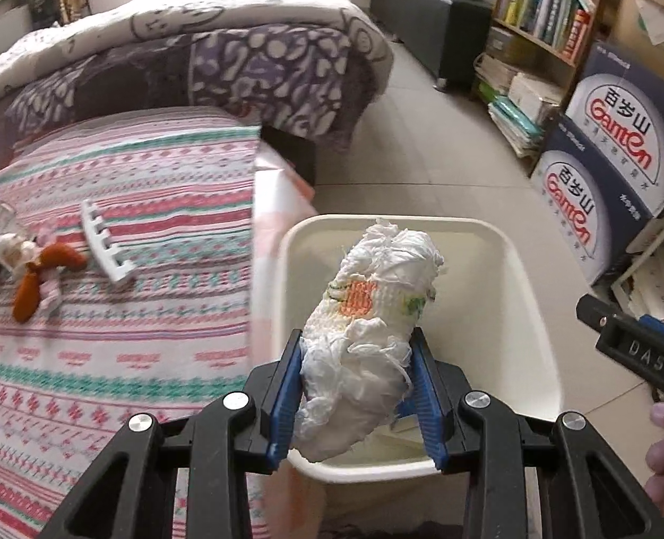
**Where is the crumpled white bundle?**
It is held between the two gripper jaws, above the open white bin.

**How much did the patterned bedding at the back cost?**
The photo can't show what the bedding cost.

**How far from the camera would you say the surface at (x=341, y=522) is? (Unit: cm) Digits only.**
31.5

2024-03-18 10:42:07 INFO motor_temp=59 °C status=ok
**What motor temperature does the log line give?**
59 °C

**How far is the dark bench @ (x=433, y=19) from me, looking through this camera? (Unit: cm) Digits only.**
92.8

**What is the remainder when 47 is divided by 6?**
The remainder is 5, because 6 times 7 is 42.

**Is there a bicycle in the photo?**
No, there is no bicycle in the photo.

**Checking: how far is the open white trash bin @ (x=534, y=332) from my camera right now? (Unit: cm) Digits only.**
24.0

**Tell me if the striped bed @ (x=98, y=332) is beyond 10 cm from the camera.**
yes

